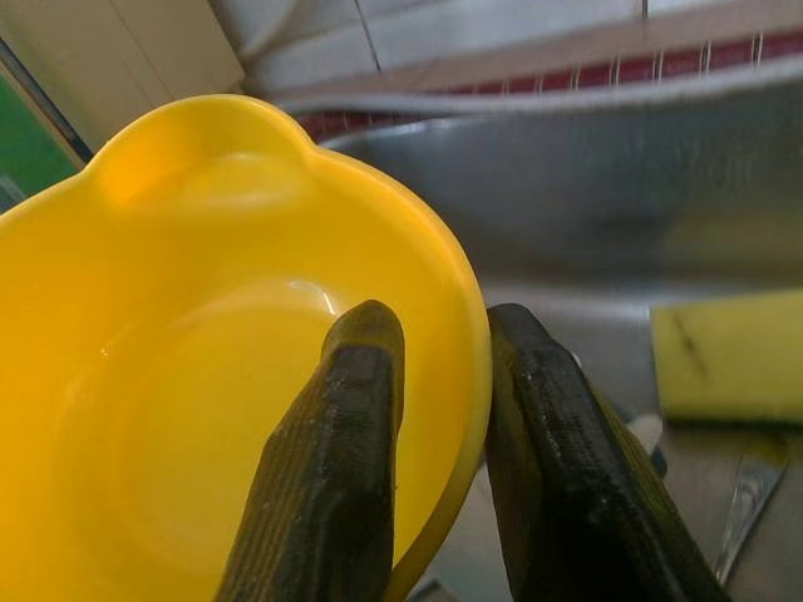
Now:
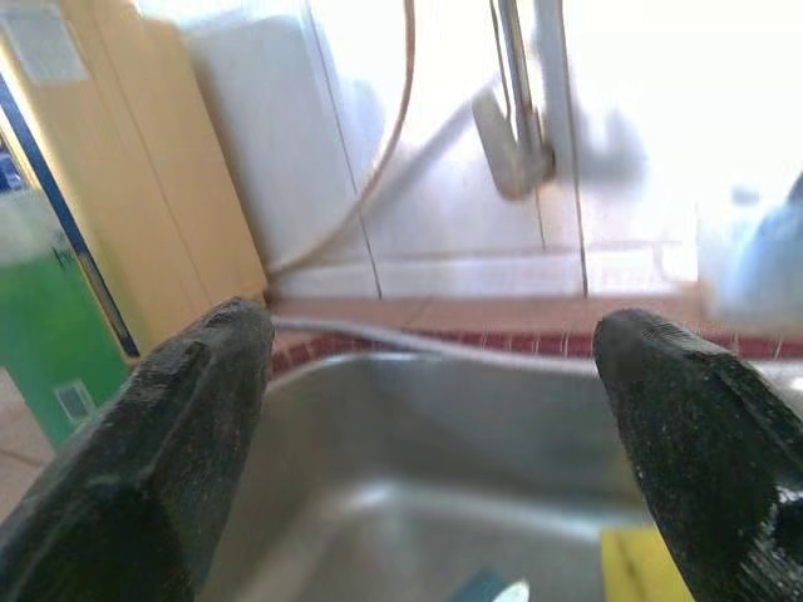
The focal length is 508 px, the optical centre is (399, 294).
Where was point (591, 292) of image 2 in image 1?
[653, 10]
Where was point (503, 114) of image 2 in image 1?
out of view
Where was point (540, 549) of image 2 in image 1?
[579, 336]
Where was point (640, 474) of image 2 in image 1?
on the gripper
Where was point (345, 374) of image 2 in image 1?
hidden
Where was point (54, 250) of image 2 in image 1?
out of view
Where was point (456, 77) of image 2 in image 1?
out of view
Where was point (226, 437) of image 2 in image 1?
on the gripper
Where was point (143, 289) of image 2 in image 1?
[73, 68]
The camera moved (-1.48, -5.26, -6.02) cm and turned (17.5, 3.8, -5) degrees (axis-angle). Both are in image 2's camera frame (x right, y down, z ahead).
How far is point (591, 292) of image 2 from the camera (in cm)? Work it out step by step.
Match in image 1: (653, 10)
Lens distortion: small
With the camera's turn undone = (653, 10) rotated by (-17.5, -3.8, 5) degrees = (603, 212)
Shift in y = 212 - 292 = -80 px
Pixels from centre = 212 - 294 = -82 px
Depth = (focal length · move down - pixels from centre · move ahead) / shift = (508 · (-5.26) - (-82) · (-6.02)) / (-80) = (-2672.08 - 493.64) / (-80) = -3165.72 / (-80) = 39.6 cm
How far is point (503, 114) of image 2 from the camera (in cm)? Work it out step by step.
Match in image 1: out of view, so can't triangulate
Depth ≈ 30.0 cm
